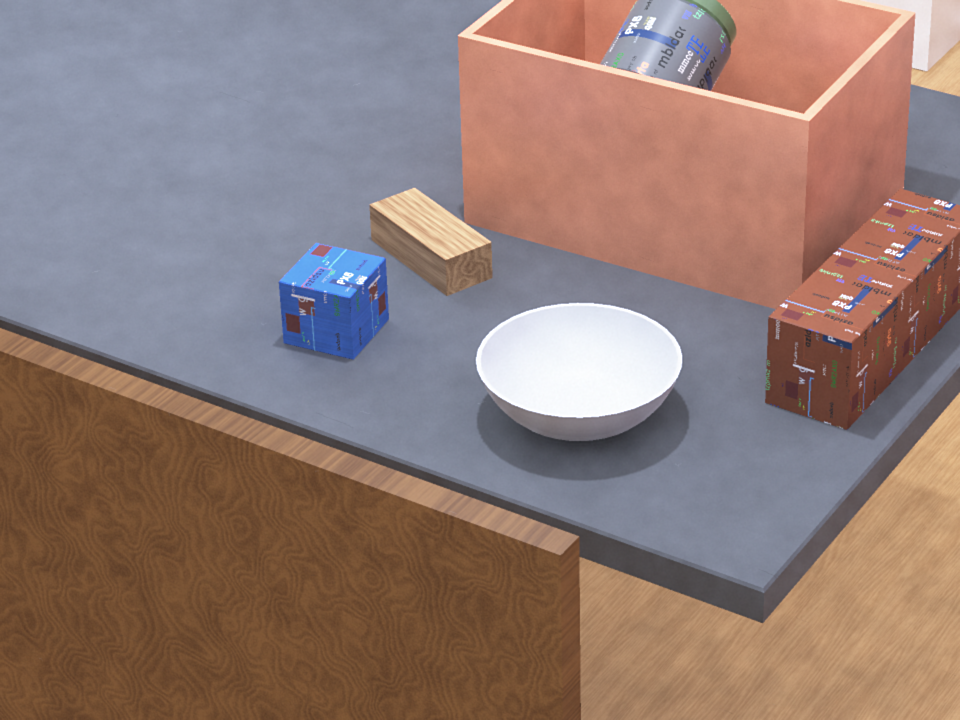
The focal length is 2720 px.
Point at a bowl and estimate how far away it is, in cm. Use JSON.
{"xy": [579, 369], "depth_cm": 201.8}
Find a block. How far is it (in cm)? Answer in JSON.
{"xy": [431, 241], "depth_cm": 212.9}
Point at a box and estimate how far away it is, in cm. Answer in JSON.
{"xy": [866, 311], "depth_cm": 194.8}
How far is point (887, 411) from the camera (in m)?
1.98
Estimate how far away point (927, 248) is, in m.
2.02
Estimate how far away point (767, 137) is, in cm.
201.9
